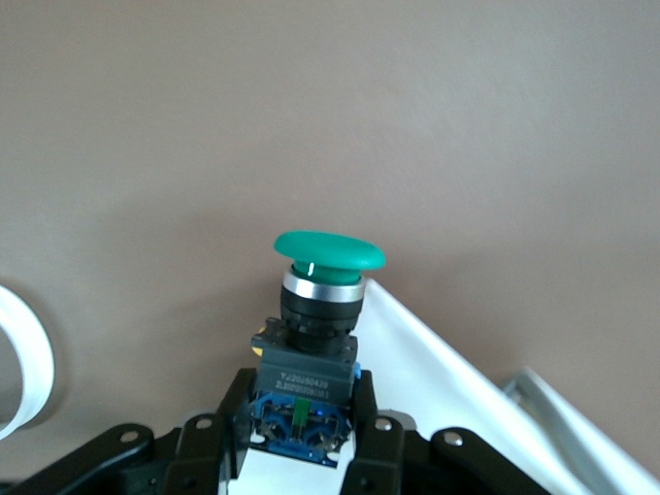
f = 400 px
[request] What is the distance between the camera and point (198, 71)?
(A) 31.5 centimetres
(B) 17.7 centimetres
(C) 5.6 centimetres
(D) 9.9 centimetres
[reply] A
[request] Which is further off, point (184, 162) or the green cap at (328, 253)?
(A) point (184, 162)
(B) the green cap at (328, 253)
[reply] A
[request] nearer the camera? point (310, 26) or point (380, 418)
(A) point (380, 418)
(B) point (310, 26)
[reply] A
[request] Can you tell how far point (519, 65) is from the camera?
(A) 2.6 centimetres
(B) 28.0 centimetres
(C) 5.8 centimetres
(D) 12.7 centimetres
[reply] B
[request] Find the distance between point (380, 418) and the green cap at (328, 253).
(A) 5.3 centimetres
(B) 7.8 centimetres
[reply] A
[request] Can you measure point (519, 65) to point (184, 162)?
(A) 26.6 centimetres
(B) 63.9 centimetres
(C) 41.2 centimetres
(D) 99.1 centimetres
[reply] A
